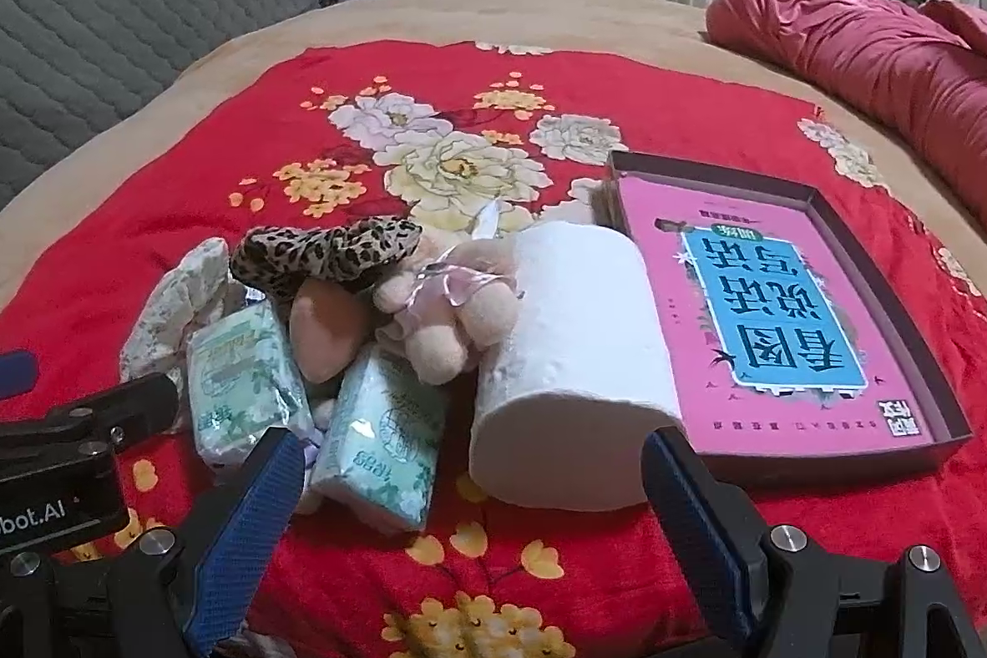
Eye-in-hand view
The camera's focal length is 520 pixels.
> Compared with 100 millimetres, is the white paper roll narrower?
yes
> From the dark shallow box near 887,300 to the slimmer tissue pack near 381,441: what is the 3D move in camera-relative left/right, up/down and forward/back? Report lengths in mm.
356 millimetres to the left, 55 millimetres down, 105 millimetres back
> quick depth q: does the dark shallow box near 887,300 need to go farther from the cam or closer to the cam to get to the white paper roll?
closer
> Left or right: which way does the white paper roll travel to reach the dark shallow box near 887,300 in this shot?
right
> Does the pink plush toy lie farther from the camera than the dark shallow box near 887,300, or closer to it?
closer
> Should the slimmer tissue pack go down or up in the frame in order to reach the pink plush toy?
up
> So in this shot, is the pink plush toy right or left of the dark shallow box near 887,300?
left
